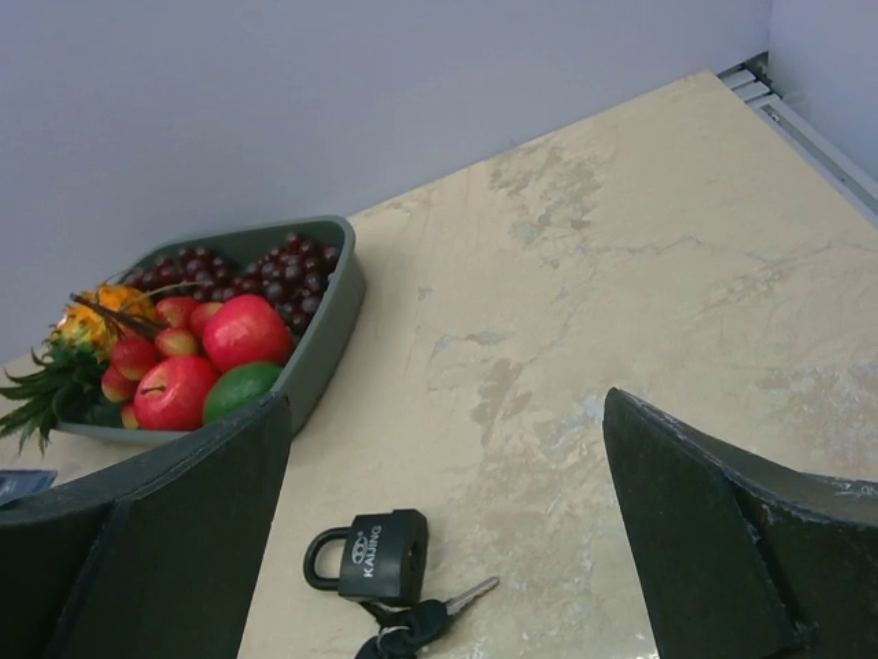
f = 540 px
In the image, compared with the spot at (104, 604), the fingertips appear higher.
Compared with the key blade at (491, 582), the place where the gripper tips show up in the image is higher.
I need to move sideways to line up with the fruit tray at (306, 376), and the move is 11.6 cm left.
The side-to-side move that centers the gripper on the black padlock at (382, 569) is 4.0 cm left.
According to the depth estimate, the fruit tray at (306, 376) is 44.0 cm from the camera.
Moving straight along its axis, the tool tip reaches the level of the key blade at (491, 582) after 1.2 cm.
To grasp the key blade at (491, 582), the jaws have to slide right.
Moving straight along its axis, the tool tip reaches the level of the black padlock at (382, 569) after 2.0 cm.
